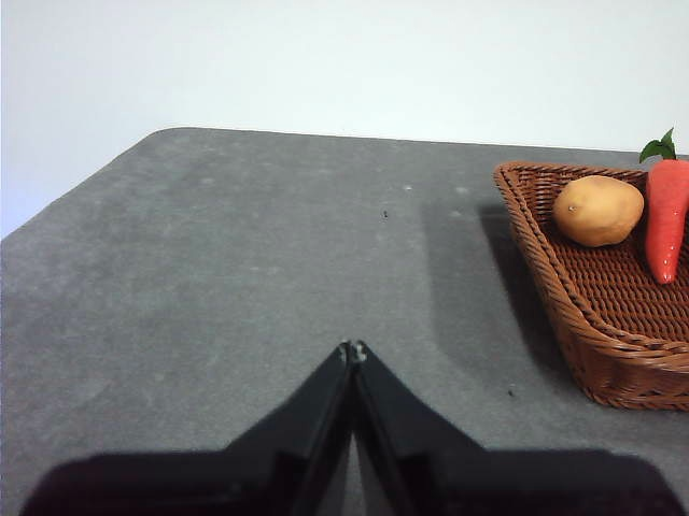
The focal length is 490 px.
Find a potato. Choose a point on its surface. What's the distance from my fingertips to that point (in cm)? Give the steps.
Where the fingertips would meet: pixel (352, 357), depth ≈ 13.3 cm
Potato: pixel (600, 209), depth ≈ 40.8 cm
Ahead = object depth − fingertip depth = 40.8 − 13.3 = 27.5 cm
Right of the fingertips ≈ 20.5 cm
Down from the fingertips ≈ -6.8 cm
Distance = √(ahead² + right² + down²) = √(27.5² + 20.5² + (-6.8)²) = 35.0 cm
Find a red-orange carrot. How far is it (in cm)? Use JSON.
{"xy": [668, 214], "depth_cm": 41.8}
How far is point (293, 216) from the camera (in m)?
0.49
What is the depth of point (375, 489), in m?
0.09
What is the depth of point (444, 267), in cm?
42.6
